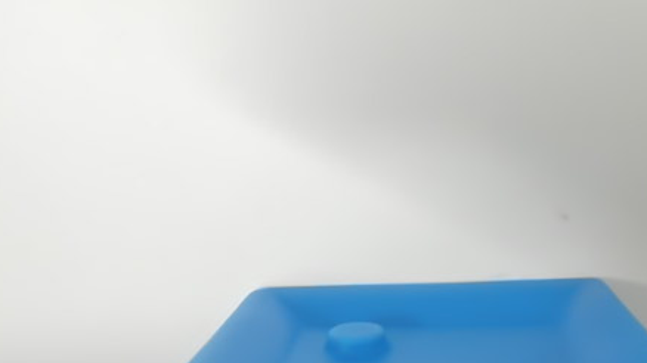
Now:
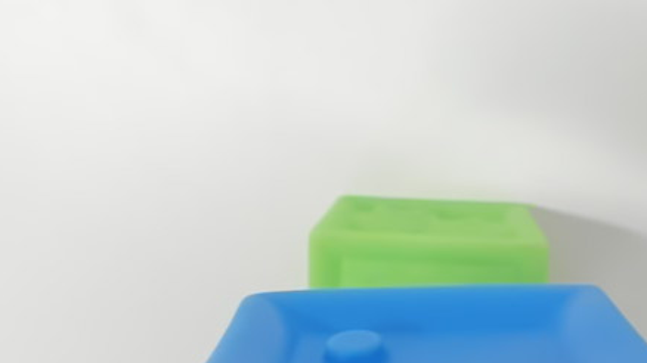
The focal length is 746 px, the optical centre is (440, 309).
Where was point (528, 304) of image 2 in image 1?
moved
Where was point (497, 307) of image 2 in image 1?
moved
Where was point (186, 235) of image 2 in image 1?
out of view
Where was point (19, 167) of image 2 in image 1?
out of view
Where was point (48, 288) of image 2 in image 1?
out of view
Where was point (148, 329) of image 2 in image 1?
out of view
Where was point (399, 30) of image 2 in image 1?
out of view
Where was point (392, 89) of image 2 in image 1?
out of view
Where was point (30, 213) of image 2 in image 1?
out of view
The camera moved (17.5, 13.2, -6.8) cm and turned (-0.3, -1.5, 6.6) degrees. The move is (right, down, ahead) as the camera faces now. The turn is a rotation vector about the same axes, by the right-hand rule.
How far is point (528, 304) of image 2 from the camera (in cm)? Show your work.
In image 1: it moved, so can't triangulate
Estimated depth ≈ 10.8 cm
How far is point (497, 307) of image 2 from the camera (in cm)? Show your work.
In image 1: it moved, so can't triangulate
Estimated depth ≈ 10.7 cm
